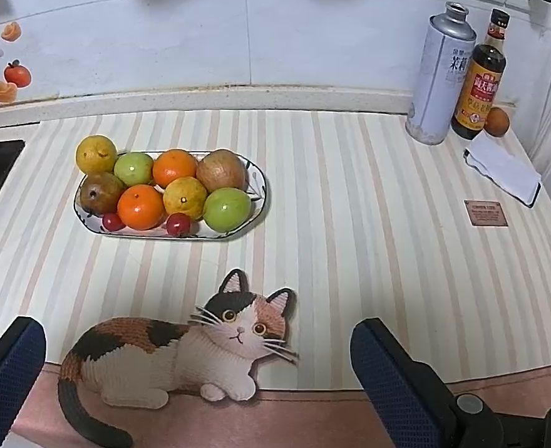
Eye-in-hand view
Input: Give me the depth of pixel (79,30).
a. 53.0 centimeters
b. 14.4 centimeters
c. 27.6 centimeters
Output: a
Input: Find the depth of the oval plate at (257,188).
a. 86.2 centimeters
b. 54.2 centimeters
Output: b
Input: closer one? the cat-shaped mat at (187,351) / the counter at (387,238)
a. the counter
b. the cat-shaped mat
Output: b
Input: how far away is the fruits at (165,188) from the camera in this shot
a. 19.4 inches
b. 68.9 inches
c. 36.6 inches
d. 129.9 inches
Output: a
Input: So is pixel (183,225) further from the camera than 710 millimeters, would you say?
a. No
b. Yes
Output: a
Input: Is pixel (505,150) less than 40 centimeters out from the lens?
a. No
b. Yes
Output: a
